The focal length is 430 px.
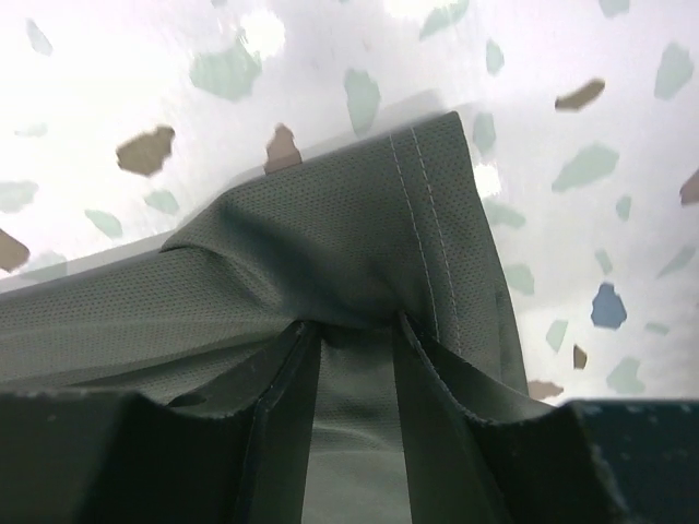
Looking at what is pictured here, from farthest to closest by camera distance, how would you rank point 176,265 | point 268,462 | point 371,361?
1. point 371,361
2. point 176,265
3. point 268,462

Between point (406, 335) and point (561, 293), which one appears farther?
point (561, 293)

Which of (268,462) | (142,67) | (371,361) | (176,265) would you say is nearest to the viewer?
(268,462)

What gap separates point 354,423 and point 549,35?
148 mm

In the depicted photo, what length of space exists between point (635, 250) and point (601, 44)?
0.069 meters

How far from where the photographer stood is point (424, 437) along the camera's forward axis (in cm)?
8.3

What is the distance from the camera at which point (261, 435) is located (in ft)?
0.214

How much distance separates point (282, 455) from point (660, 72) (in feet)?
0.463

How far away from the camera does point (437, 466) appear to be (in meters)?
0.070

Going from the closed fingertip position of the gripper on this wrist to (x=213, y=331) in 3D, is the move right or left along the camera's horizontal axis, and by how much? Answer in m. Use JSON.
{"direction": "left", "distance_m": 0.049}

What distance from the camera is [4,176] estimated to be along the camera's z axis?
0.407 ft

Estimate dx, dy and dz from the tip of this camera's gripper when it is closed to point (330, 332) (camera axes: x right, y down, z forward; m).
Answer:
(-0.008, 0.005, 0.003)

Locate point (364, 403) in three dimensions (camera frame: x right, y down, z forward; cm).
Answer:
(0.2, 5.3, 17.0)

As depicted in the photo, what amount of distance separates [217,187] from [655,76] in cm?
13.1

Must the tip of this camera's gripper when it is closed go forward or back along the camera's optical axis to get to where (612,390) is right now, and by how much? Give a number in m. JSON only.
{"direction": "forward", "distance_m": 0.026}

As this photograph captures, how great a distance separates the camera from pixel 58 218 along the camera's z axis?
5.14 inches

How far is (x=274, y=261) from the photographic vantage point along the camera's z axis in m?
0.136

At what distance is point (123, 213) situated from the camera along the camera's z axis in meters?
0.131

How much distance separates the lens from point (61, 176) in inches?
4.92

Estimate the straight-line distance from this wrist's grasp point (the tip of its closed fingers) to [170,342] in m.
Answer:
0.066

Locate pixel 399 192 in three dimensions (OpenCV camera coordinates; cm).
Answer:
(1.2, -2.2, 12.7)

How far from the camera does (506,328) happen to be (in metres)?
0.151

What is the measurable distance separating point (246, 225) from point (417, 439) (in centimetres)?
7.9

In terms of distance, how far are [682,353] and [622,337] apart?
0.029 m

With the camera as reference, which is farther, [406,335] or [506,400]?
[406,335]

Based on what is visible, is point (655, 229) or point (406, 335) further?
point (655, 229)

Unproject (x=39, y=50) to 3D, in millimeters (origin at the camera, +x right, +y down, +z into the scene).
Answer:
(-83, -57, 110)
